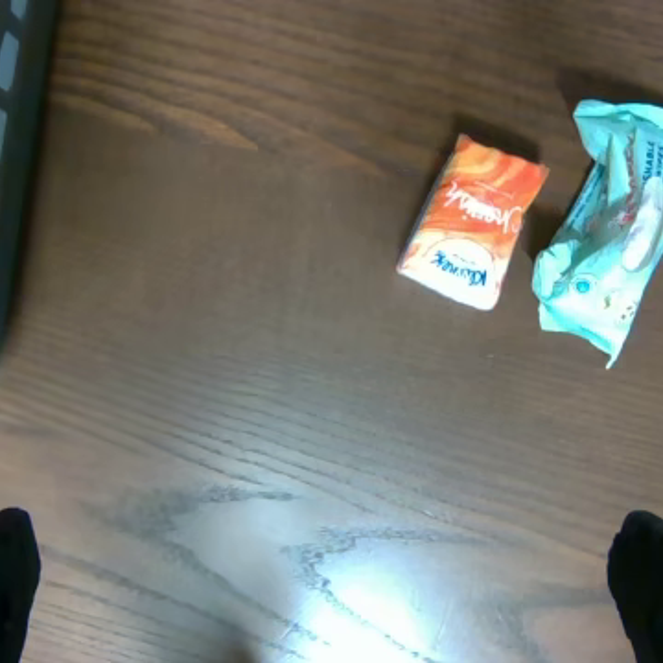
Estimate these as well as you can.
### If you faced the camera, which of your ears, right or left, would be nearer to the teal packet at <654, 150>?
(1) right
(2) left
2

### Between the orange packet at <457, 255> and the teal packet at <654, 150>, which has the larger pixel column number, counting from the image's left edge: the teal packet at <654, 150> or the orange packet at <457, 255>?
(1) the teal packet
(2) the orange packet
1

